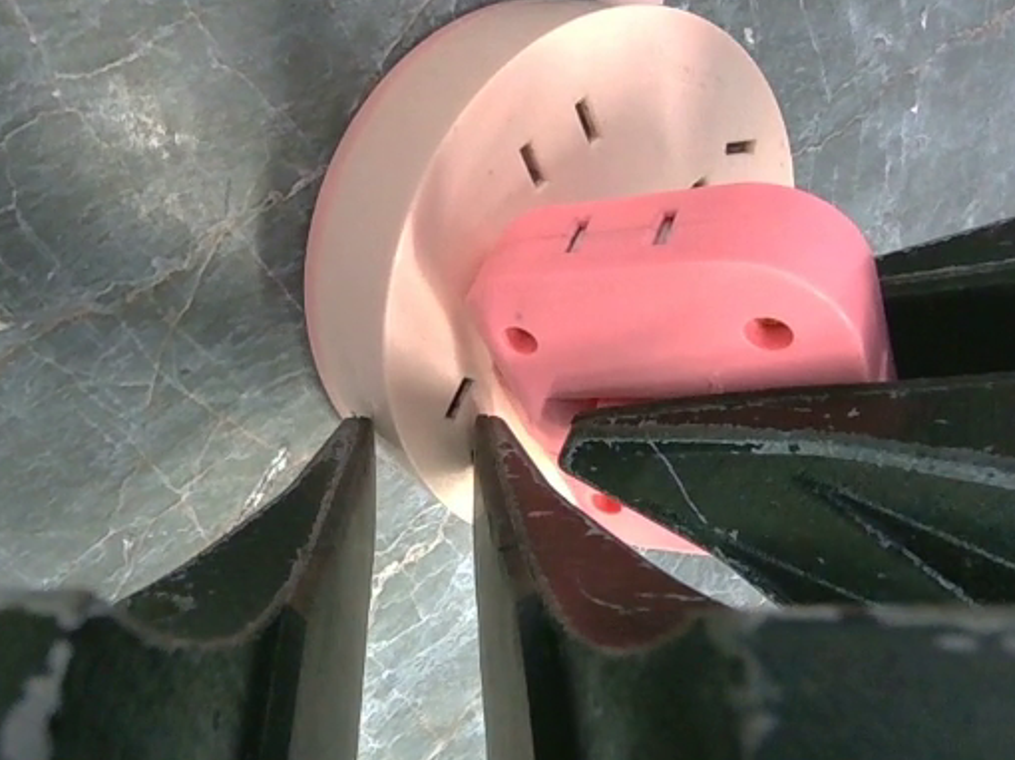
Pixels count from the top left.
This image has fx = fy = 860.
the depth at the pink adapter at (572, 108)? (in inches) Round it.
5in
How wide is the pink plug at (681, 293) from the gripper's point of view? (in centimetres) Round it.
3cm
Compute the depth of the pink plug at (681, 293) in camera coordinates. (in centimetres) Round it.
11cm
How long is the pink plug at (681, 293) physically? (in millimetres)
53mm
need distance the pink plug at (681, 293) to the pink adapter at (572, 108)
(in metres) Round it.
0.04m
